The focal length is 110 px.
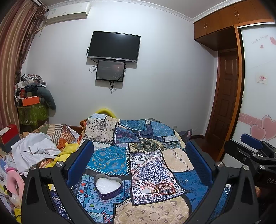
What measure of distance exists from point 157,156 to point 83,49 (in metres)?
1.701

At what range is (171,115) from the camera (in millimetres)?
1899

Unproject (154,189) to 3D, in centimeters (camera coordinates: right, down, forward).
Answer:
(5.3, 25.7, 29.4)

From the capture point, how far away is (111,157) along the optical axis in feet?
1.580

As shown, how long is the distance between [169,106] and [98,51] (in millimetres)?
1445

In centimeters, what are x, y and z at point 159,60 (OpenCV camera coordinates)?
(34.7, -82.6, 160.5)

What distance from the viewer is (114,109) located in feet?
5.479

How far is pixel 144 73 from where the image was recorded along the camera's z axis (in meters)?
1.612

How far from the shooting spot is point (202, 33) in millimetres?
1352

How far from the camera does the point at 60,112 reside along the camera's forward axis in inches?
58.13

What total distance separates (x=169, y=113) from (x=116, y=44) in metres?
1.434

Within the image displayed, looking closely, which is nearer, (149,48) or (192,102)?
(149,48)

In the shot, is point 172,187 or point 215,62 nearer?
point 172,187

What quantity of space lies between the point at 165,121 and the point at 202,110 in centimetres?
90.4

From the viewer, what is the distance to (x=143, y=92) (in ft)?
5.544

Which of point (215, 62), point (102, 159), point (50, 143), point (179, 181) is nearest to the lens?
point (179, 181)

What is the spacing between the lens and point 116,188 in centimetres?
29.7
